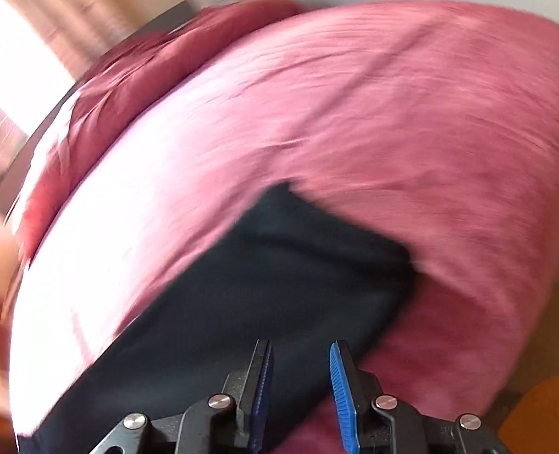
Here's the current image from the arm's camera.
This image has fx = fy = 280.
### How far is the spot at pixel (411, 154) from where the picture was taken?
24.3 cm

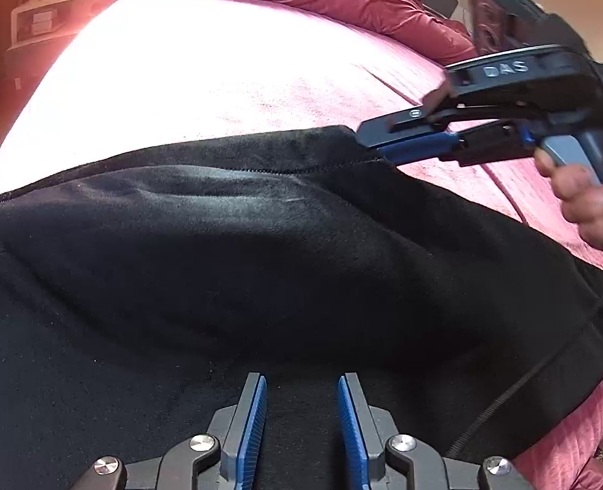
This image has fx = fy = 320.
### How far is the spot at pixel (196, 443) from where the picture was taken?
6.8 cm

